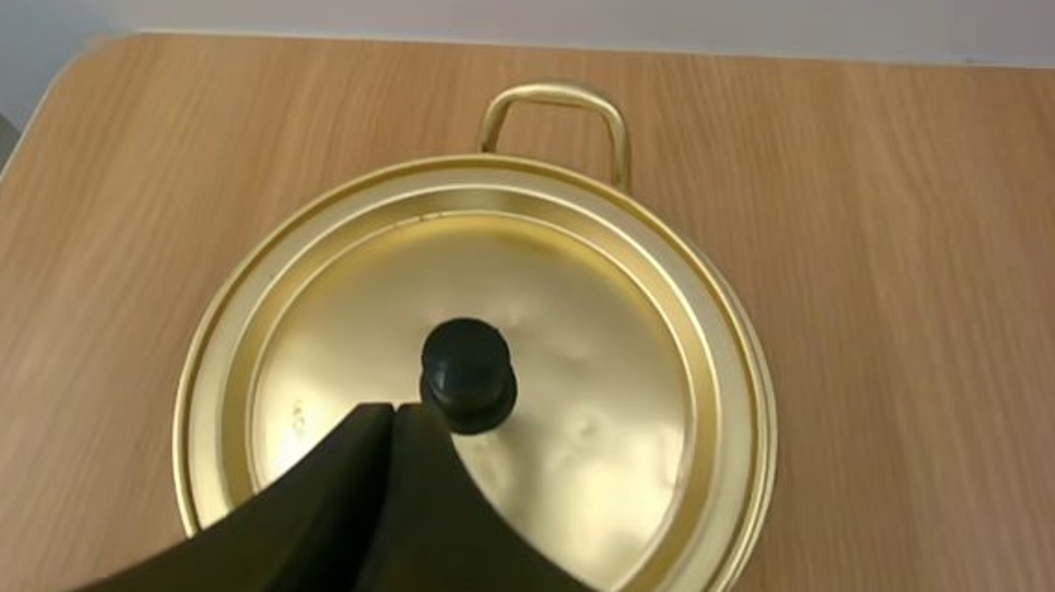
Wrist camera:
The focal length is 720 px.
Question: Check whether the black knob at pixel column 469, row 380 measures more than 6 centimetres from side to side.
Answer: nope

